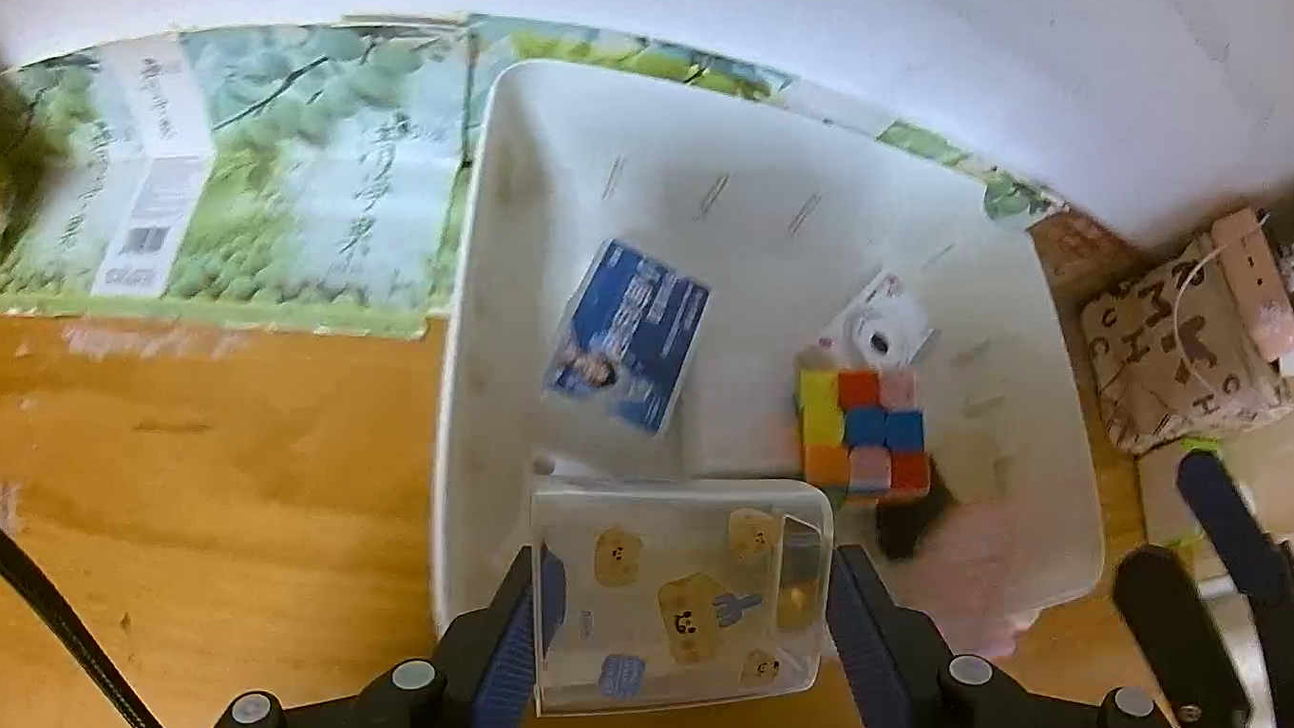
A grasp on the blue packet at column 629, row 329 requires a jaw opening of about 0.06 m.
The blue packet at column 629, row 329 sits 0.25 m from the camera.
